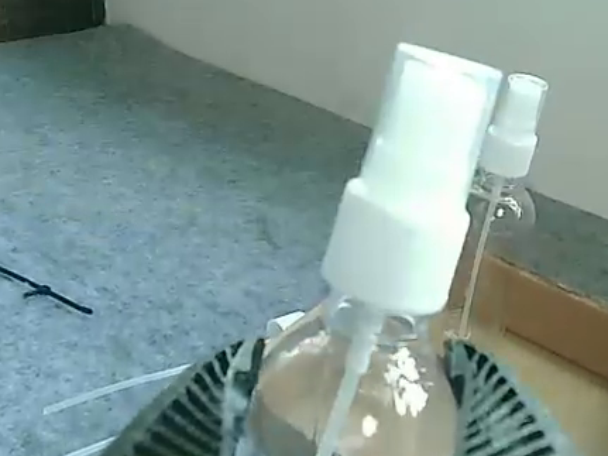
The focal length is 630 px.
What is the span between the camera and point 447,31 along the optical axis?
1.573 feet

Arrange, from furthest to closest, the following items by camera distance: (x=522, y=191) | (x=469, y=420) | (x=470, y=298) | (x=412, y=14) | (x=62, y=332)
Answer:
1. (x=412, y=14)
2. (x=62, y=332)
3. (x=470, y=298)
4. (x=522, y=191)
5. (x=469, y=420)

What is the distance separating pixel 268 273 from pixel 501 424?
0.953 ft

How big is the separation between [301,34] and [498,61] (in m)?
0.192

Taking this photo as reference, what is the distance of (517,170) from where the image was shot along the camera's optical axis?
27.1 cm

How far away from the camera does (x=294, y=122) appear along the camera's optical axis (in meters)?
0.557

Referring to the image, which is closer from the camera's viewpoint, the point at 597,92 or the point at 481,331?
the point at 481,331

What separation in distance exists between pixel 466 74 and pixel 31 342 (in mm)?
291

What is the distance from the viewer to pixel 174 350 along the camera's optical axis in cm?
32.4

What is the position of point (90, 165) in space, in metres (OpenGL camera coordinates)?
(-0.151, 0.044, -0.476)

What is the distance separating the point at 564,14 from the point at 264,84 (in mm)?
300

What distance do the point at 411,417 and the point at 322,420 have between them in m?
0.014

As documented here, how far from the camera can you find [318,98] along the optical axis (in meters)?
0.589

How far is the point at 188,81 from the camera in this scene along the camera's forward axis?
62.0 centimetres

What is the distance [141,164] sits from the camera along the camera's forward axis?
1.580 ft

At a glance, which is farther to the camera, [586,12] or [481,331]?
[586,12]

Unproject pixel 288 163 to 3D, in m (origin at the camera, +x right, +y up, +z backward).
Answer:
(-0.012, 0.050, -0.496)

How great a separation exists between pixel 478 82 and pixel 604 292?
0.330m

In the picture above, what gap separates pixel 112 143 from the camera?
0.505 m

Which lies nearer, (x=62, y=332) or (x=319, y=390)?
(x=319, y=390)

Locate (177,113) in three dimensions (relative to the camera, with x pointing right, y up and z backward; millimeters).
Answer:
(-107, 97, -557)

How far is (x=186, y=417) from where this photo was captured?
97 mm

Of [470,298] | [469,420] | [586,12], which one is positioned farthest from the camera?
[586,12]
